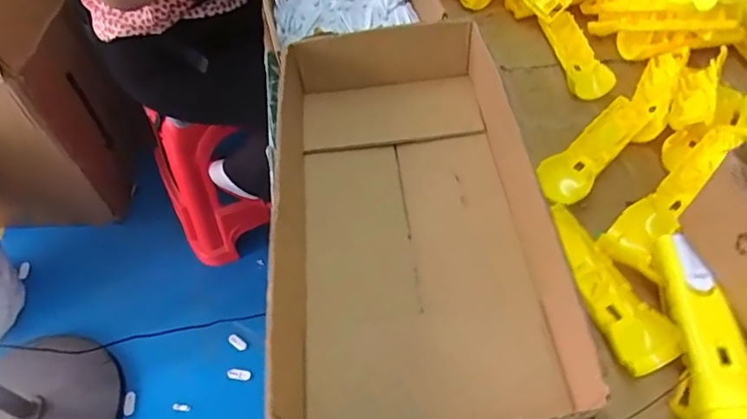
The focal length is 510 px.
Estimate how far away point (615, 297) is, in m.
0.430
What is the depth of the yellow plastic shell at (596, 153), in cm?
53.2
